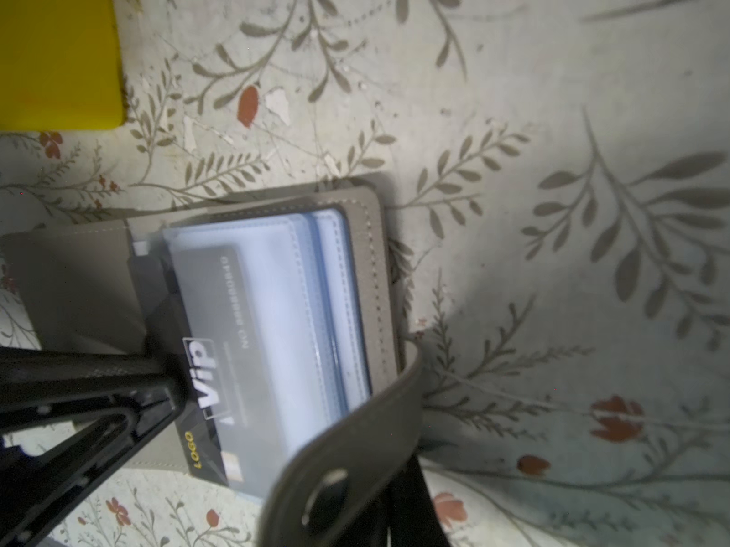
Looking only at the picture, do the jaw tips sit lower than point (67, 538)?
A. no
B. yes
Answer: A.
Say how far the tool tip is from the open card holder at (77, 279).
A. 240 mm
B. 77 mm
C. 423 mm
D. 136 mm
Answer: D.
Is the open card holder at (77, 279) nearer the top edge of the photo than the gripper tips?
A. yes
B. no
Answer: A.
